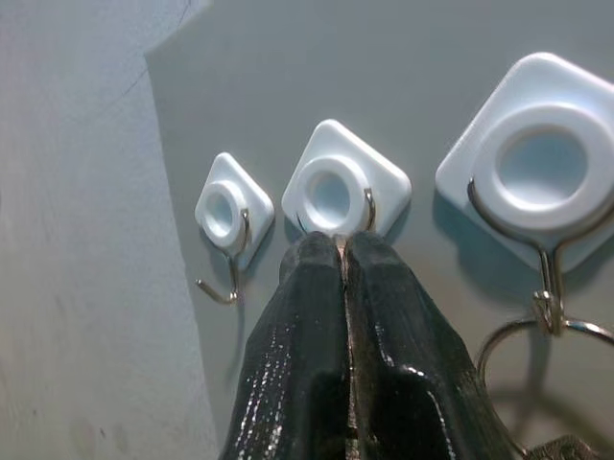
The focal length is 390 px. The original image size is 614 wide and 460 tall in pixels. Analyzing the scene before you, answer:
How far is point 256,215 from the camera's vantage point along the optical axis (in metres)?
0.170

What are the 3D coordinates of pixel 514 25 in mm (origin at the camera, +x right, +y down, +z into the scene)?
(52, -50, 98)

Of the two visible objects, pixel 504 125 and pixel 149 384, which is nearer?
pixel 504 125

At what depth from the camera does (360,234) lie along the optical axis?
0.101 m

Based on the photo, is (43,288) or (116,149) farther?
(43,288)

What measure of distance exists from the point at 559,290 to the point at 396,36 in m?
0.085

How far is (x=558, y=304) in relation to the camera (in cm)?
9.9

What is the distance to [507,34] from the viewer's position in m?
0.100

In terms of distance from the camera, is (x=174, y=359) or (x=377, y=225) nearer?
(x=377, y=225)

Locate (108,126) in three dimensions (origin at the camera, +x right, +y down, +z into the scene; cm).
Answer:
(-13.9, -6.7, 27.4)

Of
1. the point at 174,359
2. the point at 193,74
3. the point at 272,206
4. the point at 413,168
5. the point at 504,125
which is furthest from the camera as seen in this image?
the point at 174,359

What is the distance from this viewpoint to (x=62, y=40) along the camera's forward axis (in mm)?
305

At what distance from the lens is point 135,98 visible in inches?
9.52

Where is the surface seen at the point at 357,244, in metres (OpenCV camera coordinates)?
(0.012, 0.005, 0.093)

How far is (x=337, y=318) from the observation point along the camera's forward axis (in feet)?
0.213

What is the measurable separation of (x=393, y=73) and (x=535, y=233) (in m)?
0.063

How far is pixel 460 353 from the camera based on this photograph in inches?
2.51

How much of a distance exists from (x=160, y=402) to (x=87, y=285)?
0.433 ft

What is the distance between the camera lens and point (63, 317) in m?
0.404

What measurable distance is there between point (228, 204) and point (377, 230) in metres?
0.078

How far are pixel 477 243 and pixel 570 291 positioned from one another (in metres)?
0.025

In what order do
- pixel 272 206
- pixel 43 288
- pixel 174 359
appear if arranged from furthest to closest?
1. pixel 43 288
2. pixel 174 359
3. pixel 272 206

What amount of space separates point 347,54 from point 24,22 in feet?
1.219
